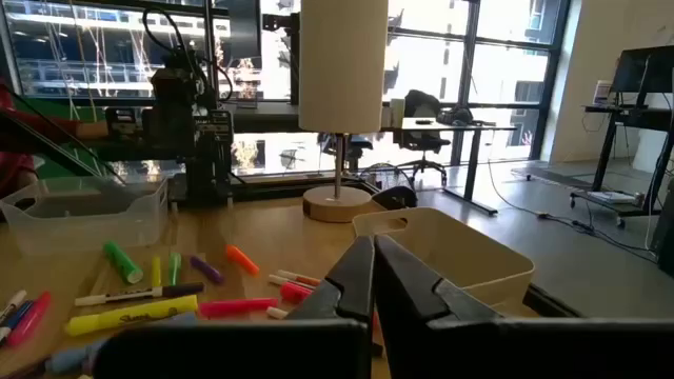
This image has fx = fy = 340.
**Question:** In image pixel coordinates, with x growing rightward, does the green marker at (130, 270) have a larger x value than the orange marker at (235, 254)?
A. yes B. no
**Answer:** B.

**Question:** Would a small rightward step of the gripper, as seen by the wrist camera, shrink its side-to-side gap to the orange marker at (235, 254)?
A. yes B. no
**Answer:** B.

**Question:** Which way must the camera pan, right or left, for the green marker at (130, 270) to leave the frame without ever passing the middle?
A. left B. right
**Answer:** B.

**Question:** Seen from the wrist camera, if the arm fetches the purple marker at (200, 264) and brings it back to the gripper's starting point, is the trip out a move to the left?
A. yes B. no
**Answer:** A.

